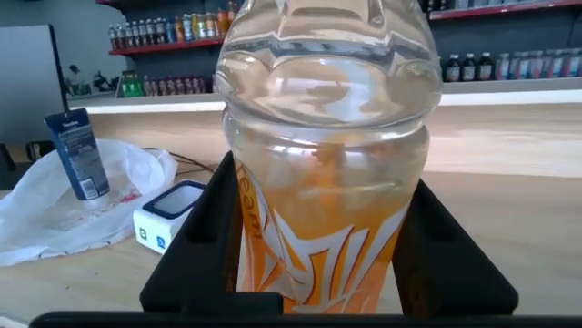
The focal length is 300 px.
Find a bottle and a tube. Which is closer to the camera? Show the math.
Bottle: pixel (467, 69), depth ~ 172.5 cm
Tube: pixel (69, 124), depth ~ 54.0 cm
Compare the depths: 54.0 < 172.5
Answer: tube
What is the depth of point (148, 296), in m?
0.065
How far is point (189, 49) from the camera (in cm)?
218.6
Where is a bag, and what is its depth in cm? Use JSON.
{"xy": [51, 228], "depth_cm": 52.4}
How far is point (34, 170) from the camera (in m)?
0.545
